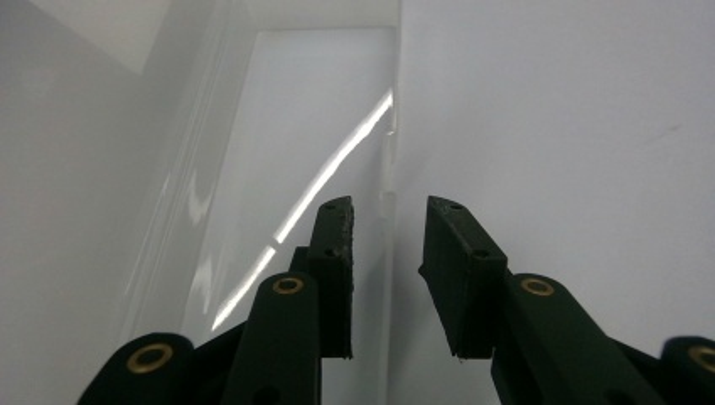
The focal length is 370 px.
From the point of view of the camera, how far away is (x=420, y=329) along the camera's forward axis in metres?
0.113

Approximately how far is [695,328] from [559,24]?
4.87 inches

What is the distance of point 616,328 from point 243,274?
0.110m

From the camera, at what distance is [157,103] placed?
168 mm

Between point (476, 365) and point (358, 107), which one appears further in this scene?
point (358, 107)

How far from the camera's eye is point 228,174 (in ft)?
0.411

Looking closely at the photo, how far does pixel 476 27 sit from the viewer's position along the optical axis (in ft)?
0.525

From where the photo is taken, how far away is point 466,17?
0.535 feet

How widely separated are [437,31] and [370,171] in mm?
76

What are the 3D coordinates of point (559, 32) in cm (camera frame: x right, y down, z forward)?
(8.6, -7.1, 15.3)

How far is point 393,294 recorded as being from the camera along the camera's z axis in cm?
11.1

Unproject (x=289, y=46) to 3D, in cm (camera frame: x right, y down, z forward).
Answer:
(-3.1, -7.1, 16.7)

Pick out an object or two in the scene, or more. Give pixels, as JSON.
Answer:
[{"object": "clear plastic case", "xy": [321, 108]}]

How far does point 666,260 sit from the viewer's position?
112mm

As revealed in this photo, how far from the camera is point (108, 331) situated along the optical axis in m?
0.105

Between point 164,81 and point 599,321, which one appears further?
point 164,81

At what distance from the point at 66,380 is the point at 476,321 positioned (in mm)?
113

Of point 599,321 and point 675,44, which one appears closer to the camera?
point 599,321
